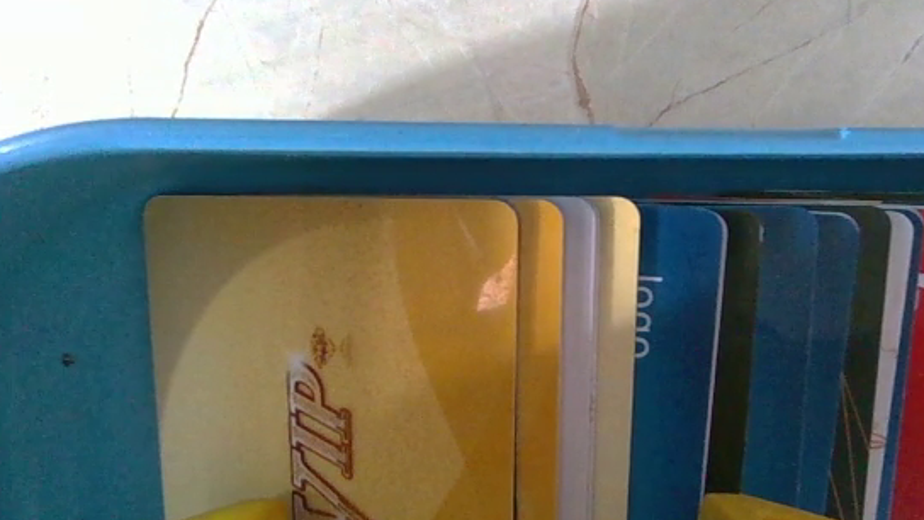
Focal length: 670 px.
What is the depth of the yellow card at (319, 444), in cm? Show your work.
Physical size ≈ 5.2 cm
Edges: (162, 444), (513, 444)
Size in pixels = 513 - 162 = 351 px
Distance from the camera = focal length * physical size / size in pixels = 670 * 5.2 / 351 = 9.9 cm
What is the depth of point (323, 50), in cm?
10.2
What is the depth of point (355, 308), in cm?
9.1
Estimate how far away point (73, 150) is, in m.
0.060
